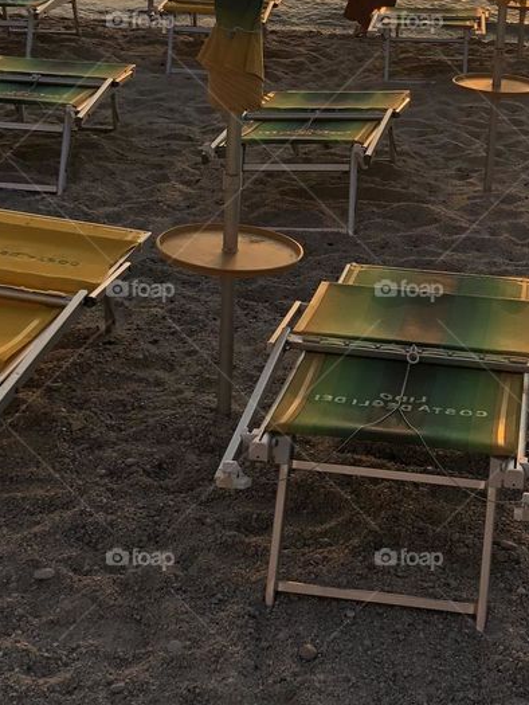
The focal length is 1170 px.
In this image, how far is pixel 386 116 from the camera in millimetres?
6662

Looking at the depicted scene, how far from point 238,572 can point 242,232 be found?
119 cm

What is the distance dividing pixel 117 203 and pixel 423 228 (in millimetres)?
1697

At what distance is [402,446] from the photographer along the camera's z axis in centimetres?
373

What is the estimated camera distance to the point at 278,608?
3.47 metres

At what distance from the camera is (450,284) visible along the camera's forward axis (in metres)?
4.50

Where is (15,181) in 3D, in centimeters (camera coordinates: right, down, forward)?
(-142, -99, 682)

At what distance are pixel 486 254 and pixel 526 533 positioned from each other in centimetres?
230

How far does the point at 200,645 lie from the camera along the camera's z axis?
3335 mm

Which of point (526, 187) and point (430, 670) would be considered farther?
point (526, 187)

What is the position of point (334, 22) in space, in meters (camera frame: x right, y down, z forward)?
(0.80, -3.80, 13.09)

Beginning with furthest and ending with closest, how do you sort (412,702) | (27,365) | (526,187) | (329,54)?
(329,54) → (526,187) → (27,365) → (412,702)

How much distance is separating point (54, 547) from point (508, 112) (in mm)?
5764

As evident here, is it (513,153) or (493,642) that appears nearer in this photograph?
(493,642)

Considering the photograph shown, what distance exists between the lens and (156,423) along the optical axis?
14.4ft

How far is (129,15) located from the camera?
11.4 metres

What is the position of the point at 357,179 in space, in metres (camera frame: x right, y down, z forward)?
(0.53, -0.98, 6.53)

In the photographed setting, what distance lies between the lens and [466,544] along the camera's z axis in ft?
12.4

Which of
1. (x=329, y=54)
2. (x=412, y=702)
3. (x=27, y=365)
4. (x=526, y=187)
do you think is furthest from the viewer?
(x=329, y=54)

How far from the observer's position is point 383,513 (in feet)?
12.8

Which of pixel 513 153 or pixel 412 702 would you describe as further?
pixel 513 153

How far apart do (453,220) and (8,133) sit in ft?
10.3

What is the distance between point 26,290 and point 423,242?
2415 mm
